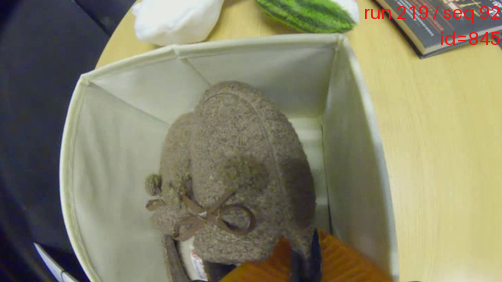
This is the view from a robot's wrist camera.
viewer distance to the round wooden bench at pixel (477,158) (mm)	191
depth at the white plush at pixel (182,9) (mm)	246
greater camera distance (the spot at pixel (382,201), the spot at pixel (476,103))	spot at pixel (476,103)
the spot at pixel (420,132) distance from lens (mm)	225
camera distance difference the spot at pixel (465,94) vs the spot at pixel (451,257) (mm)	48
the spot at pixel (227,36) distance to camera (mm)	327
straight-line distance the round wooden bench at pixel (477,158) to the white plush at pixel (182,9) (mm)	479
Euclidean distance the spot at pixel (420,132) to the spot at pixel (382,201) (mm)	221
